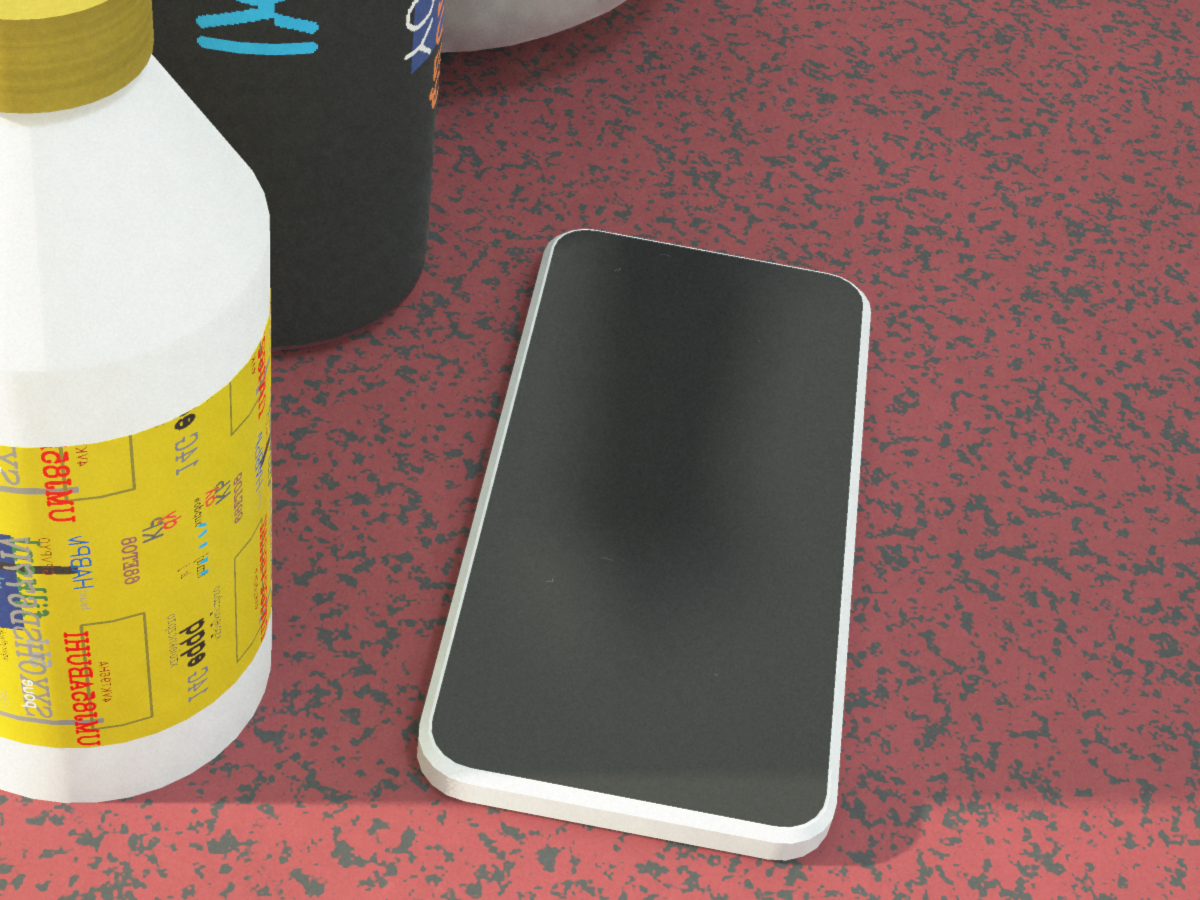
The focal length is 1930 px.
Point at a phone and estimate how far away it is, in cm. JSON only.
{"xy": [662, 553], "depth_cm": 34.6}
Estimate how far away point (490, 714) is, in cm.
31.7
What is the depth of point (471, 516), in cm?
35.8
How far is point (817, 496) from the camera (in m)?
0.36
